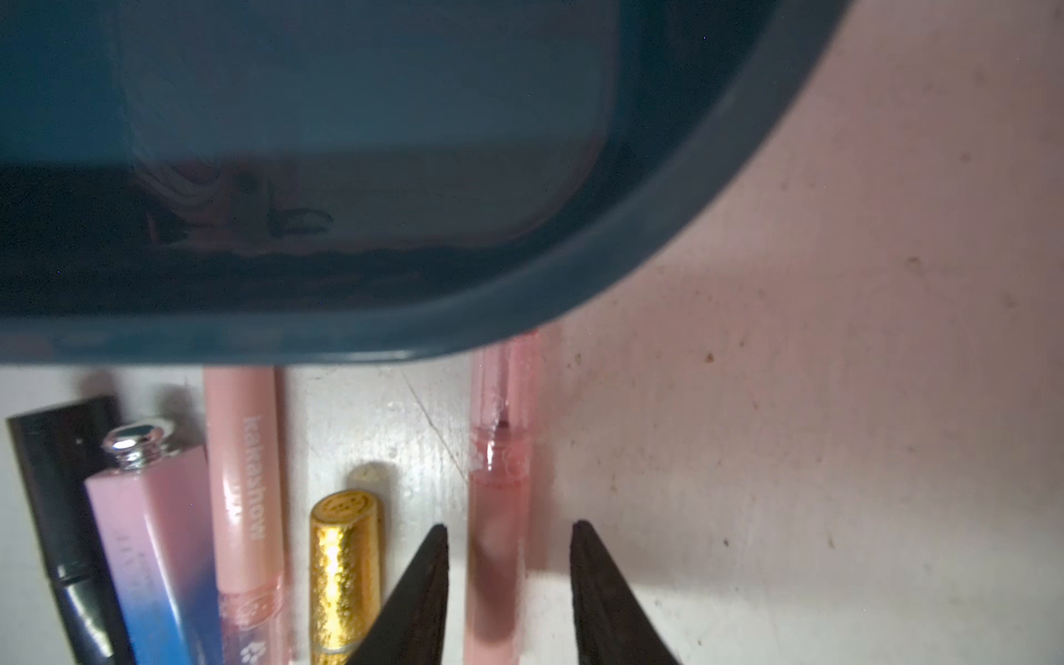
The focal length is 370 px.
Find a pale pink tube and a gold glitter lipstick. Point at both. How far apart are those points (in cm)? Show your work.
Pale pink tube: pixel (238, 389), depth ≈ 10.3 cm
Gold glitter lipstick: pixel (345, 516), depth ≈ 10.6 cm
Difference across the image ≈ 4.4 cm
Depth difference = 10.6 − 10.3 = 0.3 cm
Total distance = √(difference across the image² + depth difference²) = √(4.4² + 0.3²) = 4.4 cm
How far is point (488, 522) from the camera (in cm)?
10.3
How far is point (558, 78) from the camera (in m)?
0.096
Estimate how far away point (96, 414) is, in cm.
11.7
